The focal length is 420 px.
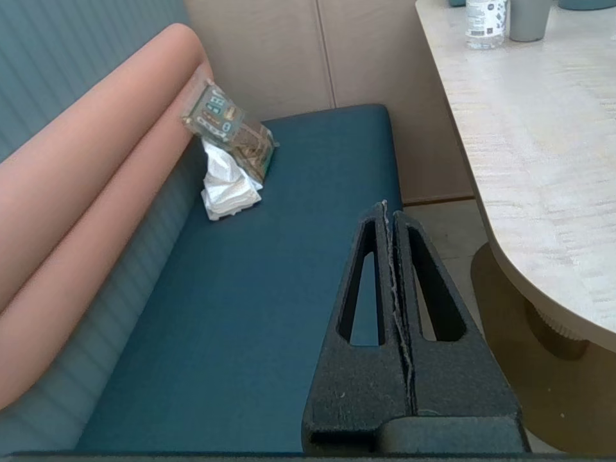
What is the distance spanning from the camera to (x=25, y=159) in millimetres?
608

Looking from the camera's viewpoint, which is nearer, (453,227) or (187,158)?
(187,158)

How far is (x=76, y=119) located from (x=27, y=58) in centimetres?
9.9

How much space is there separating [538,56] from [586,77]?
0.384 ft

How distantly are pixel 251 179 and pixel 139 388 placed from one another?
53.8cm

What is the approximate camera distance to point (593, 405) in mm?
864

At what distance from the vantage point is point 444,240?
1.45m

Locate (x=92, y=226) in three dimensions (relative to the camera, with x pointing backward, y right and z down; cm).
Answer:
(-68.9, -33.5, -0.7)

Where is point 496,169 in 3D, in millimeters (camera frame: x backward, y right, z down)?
(-454, 214, -69)

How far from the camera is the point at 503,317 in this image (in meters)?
1.09

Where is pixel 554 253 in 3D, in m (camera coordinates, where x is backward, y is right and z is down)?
(-0.344, 0.216, 0.019)

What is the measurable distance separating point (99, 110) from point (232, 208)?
351mm

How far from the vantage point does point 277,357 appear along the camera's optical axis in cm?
67.4

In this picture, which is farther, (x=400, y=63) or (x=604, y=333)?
(x=400, y=63)

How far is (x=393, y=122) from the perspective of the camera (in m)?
1.45

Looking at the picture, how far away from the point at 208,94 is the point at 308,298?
2.056 ft

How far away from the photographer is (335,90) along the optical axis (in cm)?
139.8

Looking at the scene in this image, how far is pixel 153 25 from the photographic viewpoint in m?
1.02

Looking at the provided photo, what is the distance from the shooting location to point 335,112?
1346 millimetres

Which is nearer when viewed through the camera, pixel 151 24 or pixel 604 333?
pixel 604 333

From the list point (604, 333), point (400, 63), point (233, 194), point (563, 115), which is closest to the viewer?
point (604, 333)

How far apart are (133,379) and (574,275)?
26.23 inches

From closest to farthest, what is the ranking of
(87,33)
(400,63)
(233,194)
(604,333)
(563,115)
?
1. (604,333)
2. (563,115)
3. (87,33)
4. (233,194)
5. (400,63)
